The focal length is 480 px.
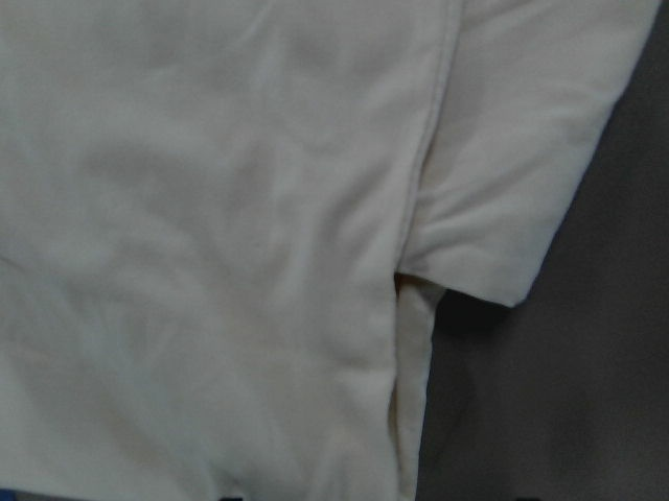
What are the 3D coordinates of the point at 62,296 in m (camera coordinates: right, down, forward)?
(-0.091, 0.016, 0.160)

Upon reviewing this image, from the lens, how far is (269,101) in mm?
149

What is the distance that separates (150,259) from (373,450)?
94 millimetres

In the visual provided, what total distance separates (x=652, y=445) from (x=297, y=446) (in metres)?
0.11

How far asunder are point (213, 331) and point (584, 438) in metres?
0.12

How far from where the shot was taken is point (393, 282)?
149mm

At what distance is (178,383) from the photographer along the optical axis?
15.5 centimetres

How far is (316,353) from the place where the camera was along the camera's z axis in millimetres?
153

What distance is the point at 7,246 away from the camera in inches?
6.35

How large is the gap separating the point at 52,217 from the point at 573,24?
17.3 centimetres

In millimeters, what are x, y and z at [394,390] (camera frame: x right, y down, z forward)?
(18, 44, 151)

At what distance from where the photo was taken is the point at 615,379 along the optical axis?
146mm

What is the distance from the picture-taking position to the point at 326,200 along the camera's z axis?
15.0 cm

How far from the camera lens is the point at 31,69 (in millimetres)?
155

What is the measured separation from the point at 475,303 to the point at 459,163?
4.3 cm

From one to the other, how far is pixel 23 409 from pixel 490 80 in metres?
0.18

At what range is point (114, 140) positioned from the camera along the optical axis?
6.11 inches

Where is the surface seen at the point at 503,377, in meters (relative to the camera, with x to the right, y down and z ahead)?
(0.052, 0.040, 0.149)
